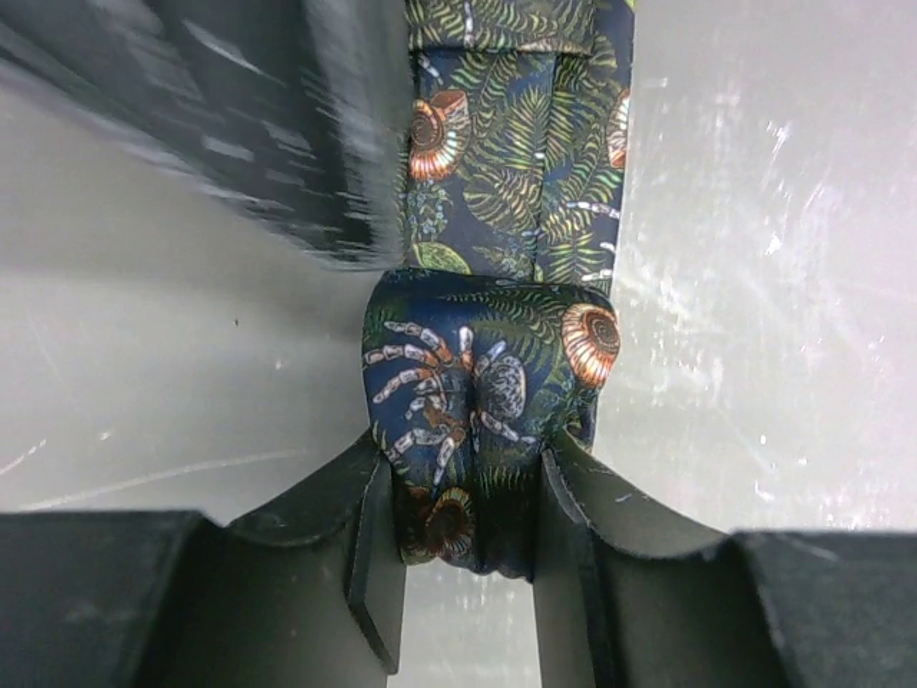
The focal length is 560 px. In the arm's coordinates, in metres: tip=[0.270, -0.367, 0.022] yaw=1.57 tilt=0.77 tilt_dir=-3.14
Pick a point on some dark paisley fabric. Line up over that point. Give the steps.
Dark paisley fabric: at (482, 364)
Spot straight below the gripper: (469, 416)
Gap right in the picture ~ 0.003 m
Gap up in the picture ~ 0.019 m
Picture right, in the arm's axes = (cos(yaw), sin(yaw)) = (cos(1.57), sin(1.57)) = (0.001, 1.000)
Picture up, in the arm's axes = (-sin(yaw), cos(yaw)) = (-1.000, 0.001)
Move = gap right * picture right + gap up * picture up = 0.003 * (0.001, 1.000) + 0.019 * (-1.000, 0.001) = (-0.019, 0.003) m
New position = tip + move = (0.270, -0.367) + (-0.019, 0.003) = (0.251, -0.364) m
Length of the move = sqrt((-0.019)**2 + 0.003**2) = 0.019 m
Lined up to begin with (within 0.02 m)? 0.019 < 0.02, so yes
